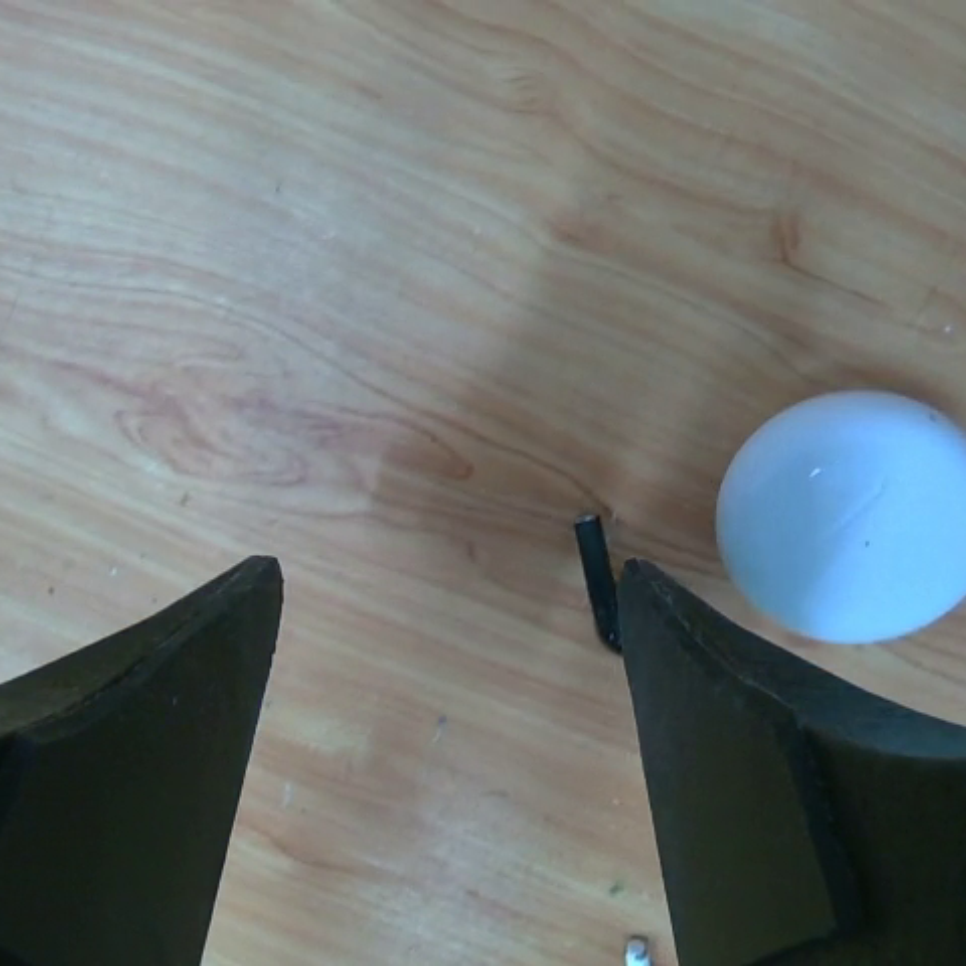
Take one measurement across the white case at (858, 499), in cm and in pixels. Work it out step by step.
True size ≈ 4.8 cm
Edges: (858, 391), (858, 642)
Size in pixels = 642 − 391 = 251 px
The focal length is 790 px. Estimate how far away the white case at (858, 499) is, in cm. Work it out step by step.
Depth = focal length × true size / size in pixels = 790 × 4.8 / 251 = 15.1 cm
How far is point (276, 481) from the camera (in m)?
0.18
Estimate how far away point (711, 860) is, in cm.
9.4
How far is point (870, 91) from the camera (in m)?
0.13
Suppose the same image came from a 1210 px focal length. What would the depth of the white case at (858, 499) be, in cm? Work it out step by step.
Depth = focal length × true size / size in pixels = 1210 × 4.8 / 251 = 23.1 cm
